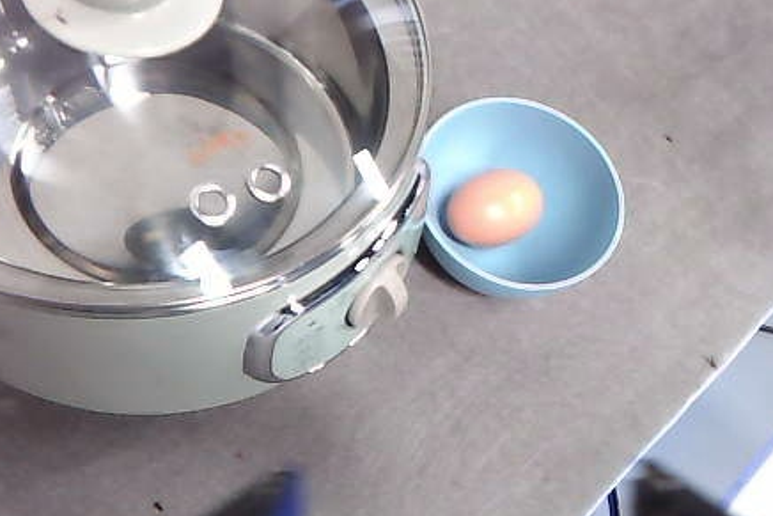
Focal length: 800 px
find the forward offset of the lid from the fingertips along the gripper's axis
Give it in meters. Reply in plain English.
About 0.324 m along the axis.
Tell me the along-axis distance from the gripper's tips to the egg. Give it in meters. Reply in plain English.
I'd say 0.330 m.
Horizontal and vertical move so the jaws point at the lid in meters? Reply in plain English.
Shift 0.162 m to the left and 0.029 m up.
